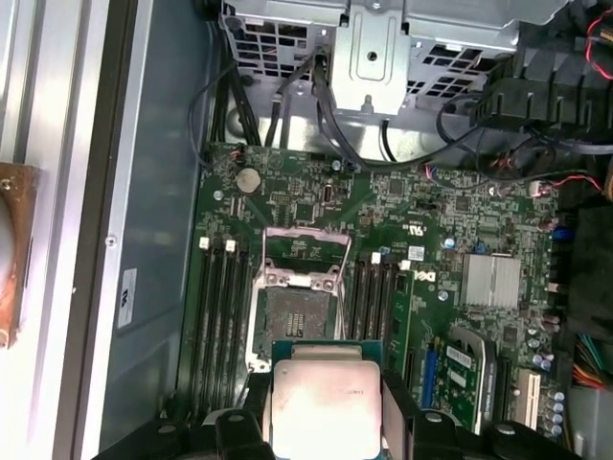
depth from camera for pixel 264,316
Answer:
~31.0 centimeters.
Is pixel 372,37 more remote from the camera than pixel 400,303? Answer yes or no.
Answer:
No.
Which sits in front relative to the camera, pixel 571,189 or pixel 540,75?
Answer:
Pixel 540,75.
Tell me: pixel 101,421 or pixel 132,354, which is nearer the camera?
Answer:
Pixel 101,421.
